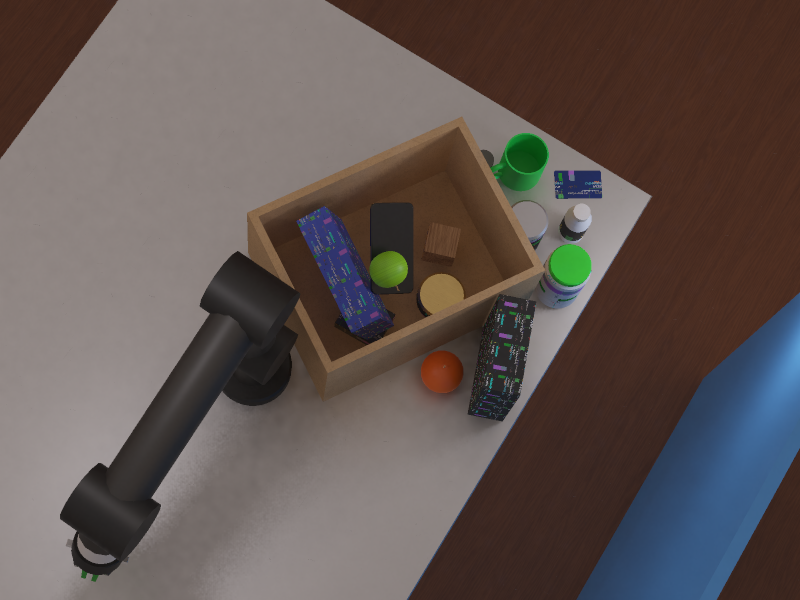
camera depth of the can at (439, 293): 2.94 meters
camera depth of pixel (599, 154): 3.90 meters
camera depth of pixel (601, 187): 3.06 meters
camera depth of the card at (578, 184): 3.06 meters
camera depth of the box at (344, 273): 2.79 meters
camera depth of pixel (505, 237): 2.87 meters
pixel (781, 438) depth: 2.40 meters
